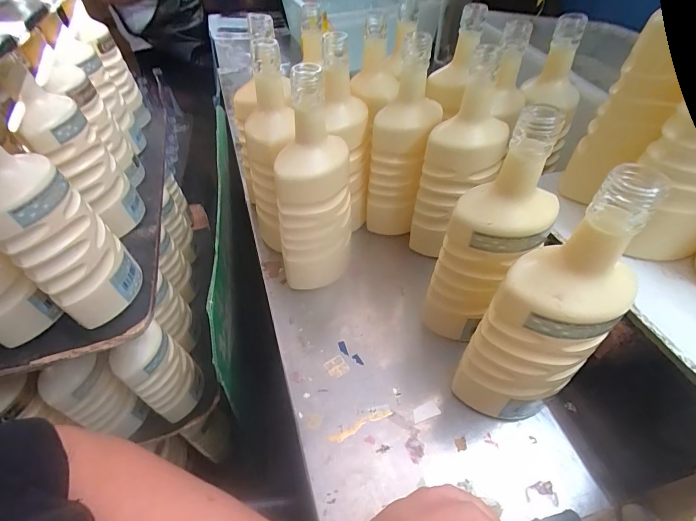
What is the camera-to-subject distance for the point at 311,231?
0.407 meters

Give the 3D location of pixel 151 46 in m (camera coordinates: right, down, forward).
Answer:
(-0.489, -0.533, 0.902)

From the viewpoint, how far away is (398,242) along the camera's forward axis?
53.9cm

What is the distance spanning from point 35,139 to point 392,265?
0.438 m

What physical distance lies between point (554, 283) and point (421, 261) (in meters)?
0.271

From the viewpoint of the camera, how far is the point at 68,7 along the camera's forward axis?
532 mm

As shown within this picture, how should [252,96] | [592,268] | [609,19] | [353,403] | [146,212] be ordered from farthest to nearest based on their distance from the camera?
[609,19], [146,212], [252,96], [353,403], [592,268]

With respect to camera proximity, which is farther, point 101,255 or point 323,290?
point 323,290

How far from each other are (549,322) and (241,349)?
64.1cm

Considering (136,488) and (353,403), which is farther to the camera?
(353,403)

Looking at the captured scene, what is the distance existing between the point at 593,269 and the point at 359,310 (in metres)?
0.264

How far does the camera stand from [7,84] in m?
0.369

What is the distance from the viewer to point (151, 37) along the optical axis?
2.814 feet

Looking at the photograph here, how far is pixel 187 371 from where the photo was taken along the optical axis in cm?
57.8

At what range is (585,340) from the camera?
258 millimetres

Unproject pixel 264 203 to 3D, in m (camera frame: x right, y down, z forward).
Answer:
(-0.107, -0.073, 0.464)

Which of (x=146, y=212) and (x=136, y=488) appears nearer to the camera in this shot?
(x=136, y=488)

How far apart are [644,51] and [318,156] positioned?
11.51 inches

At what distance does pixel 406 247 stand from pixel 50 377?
501mm

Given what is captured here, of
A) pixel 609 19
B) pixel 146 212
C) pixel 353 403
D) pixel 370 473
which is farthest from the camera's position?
pixel 609 19

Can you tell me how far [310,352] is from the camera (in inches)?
16.23

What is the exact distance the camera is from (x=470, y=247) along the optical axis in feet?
1.055

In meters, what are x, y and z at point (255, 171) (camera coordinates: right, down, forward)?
(-0.110, -0.106, 0.430)
